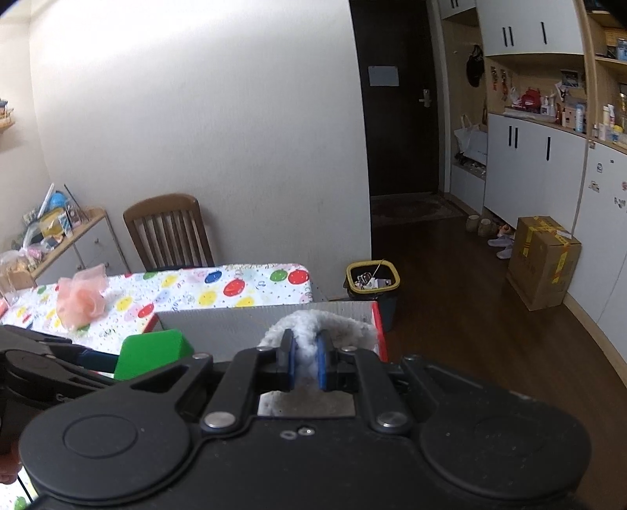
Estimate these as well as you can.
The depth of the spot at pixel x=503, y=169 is 167.8 centimetres.
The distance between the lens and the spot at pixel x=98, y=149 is 103.3 centimetres.
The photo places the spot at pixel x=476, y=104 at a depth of 209.1 centimetres.
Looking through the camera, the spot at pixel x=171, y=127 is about 103.5 centimetres away.
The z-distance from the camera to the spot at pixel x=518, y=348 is 109.9 centimetres.
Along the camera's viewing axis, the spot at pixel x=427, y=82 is 221.6 centimetres out.
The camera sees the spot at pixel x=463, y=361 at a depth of 112.6 centimetres.
